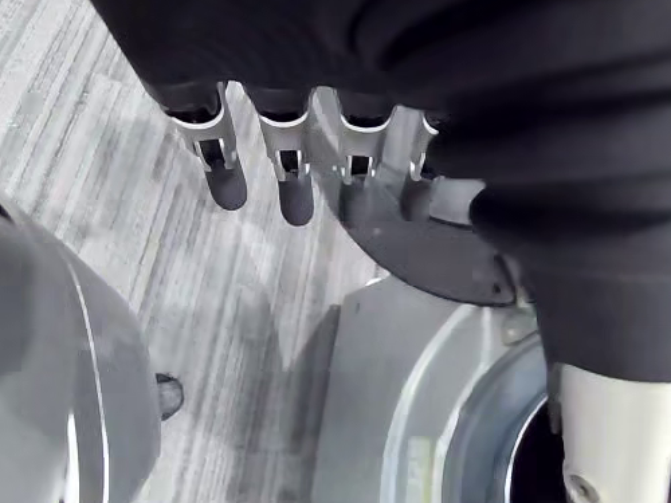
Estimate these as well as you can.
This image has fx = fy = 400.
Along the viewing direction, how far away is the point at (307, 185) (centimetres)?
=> approximately 17.3 centimetres
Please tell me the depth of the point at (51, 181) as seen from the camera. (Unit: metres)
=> approximately 0.577 metres
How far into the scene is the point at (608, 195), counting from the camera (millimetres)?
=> approximately 66 millimetres
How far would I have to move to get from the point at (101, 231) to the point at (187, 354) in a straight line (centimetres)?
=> approximately 20.1 centimetres
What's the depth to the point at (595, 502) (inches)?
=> approximately 4.7 inches
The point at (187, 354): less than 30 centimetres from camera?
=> no
